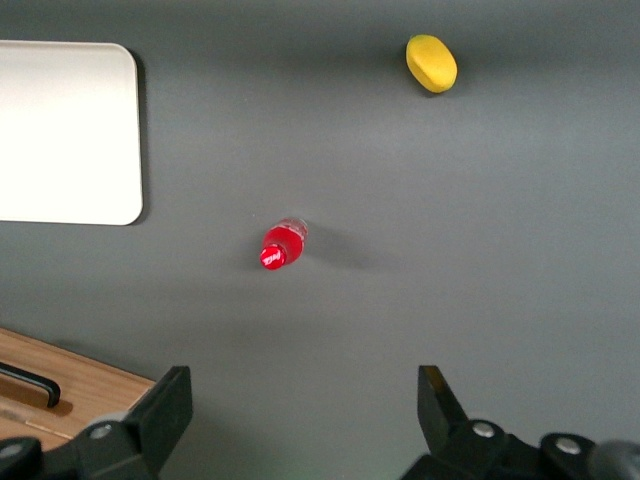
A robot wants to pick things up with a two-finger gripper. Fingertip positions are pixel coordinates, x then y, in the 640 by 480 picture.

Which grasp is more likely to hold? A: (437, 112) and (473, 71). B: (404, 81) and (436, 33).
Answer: B

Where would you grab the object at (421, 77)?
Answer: [[410, 85], [448, 45]]

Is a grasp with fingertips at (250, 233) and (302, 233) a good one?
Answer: No

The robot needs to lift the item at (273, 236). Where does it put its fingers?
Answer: [[259, 237], [295, 263]]

